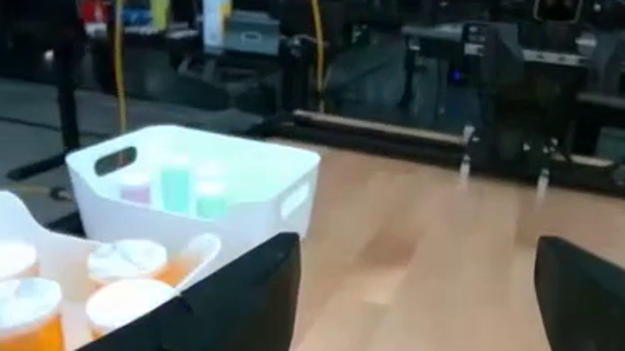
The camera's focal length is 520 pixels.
Prompt: Left/right offset of the white cap at pixel (128, 300) with respect to the end effector in millimeters? Positive means right.
Response: -146

Prompt: Up or down, and how much, to bring the fingers in line with the white cap at pixel (128, 300) in the wrist camera picture in millimeters? Use signs: + is down.
Response: 109

Prompt: Tell me the along-axis distance from the gripper's tips to the white cap at pixel (128, 300). Give it in millimeters.
Response: 147

